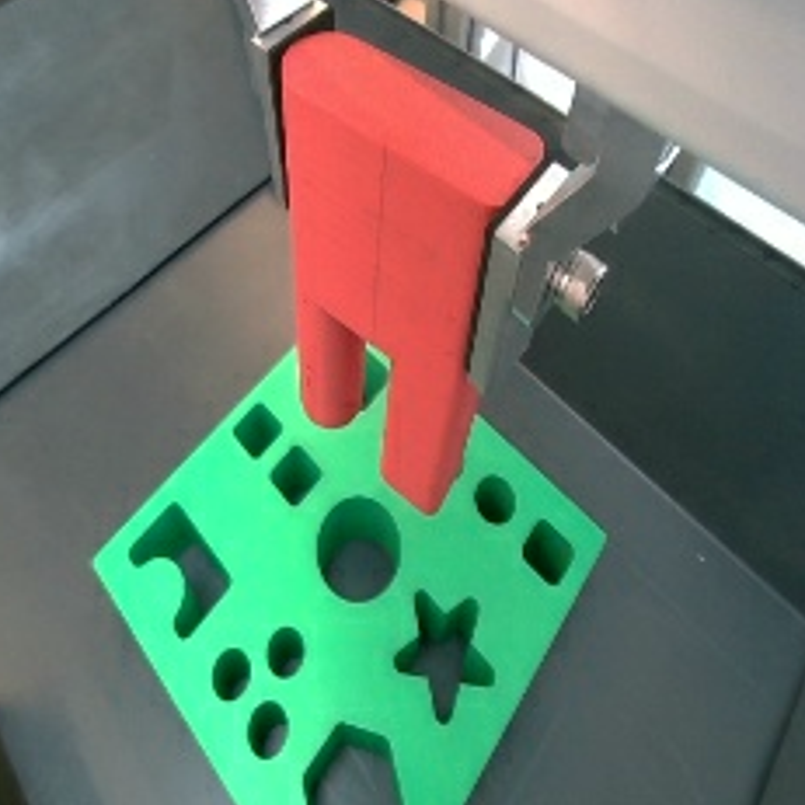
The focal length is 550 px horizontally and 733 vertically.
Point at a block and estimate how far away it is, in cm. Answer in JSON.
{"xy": [381, 189], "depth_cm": 11.9}
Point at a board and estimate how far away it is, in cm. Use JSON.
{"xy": [259, 573], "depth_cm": 33.6}
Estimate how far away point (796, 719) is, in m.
0.333
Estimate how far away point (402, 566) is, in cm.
33.8
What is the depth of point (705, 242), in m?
0.324
